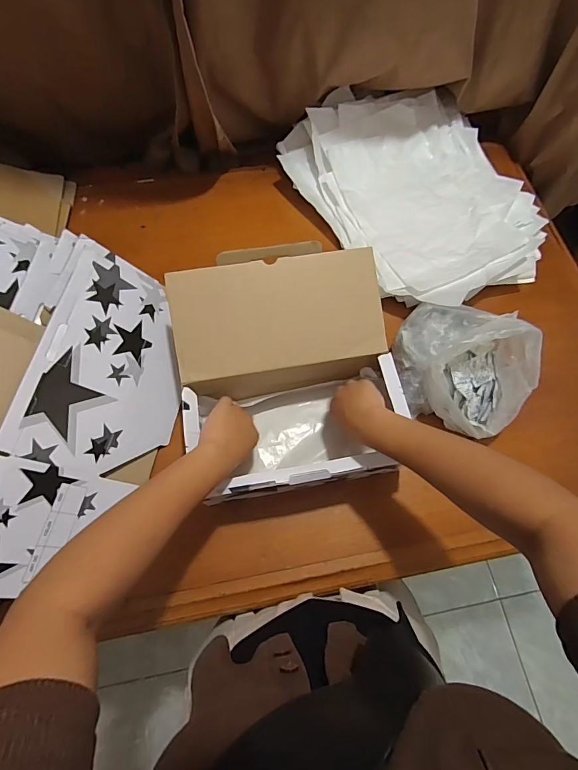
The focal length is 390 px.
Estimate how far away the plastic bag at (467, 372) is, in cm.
54.9
